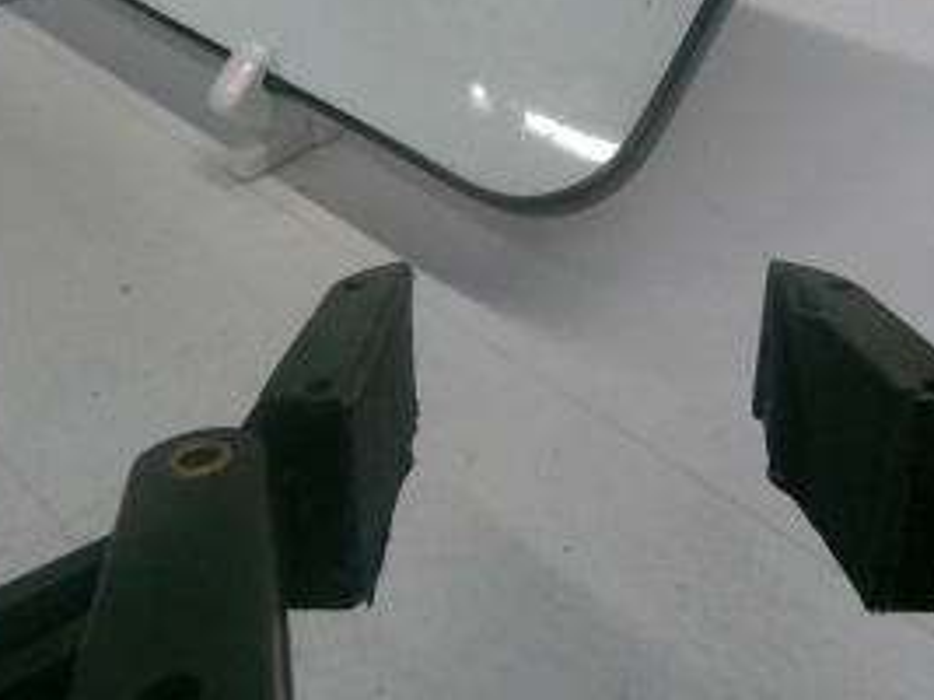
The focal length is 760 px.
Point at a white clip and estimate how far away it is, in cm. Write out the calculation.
Pixel: (292, 127)
Endpoints: (217, 78), (292, 156)
Size in the image = sqrt((292 - 217)**2 + (156 - 78)**2) = 108 px
Real size ~ 3.3 cm
Depth = focal length * real size / size in the image = 760 * 3.3 / 108 = 23.2 cm
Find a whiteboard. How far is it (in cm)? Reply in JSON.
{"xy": [480, 1], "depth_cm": 19.3}
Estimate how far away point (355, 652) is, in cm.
14.1
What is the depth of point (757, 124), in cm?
26.4
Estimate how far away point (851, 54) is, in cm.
29.8
